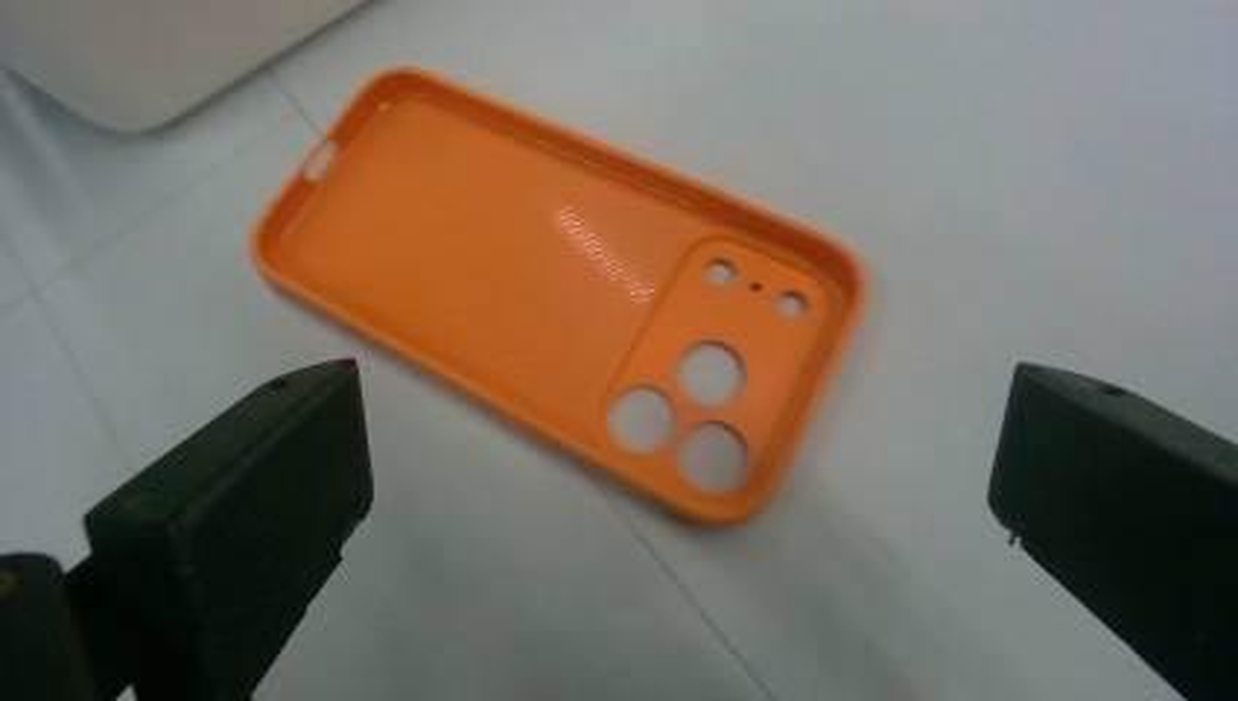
> In the real world, how wide is the case (mm)?
77
> Please, the length of the case (mm)?
156
